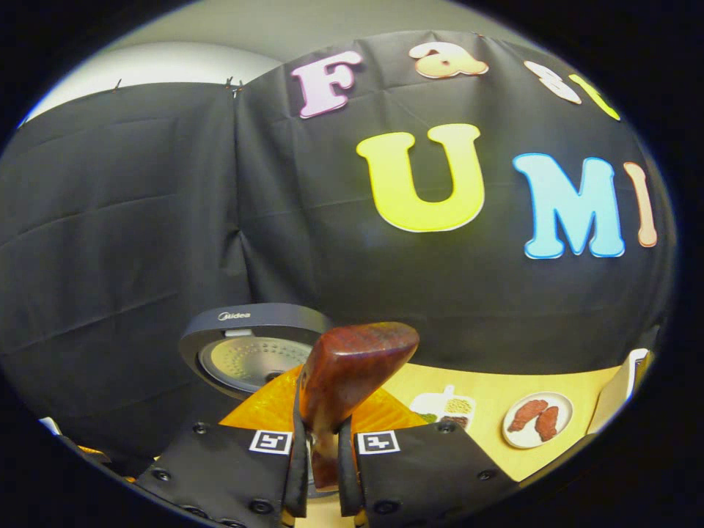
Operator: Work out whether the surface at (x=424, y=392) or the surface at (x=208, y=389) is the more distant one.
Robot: The surface at (x=208, y=389).
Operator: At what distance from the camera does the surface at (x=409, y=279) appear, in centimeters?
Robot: 63.2 centimetres.
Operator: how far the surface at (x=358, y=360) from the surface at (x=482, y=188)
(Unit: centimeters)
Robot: 57.7 centimetres.
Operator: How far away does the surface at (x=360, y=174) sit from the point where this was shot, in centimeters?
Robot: 62.3 centimetres.
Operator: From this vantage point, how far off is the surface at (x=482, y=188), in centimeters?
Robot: 48.2 centimetres.
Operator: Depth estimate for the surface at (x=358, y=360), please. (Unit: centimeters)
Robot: 6.4 centimetres.
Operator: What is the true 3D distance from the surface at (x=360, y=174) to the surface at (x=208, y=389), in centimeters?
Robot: 122.4 centimetres.
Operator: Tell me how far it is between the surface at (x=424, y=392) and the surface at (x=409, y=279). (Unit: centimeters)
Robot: 35.0 centimetres.
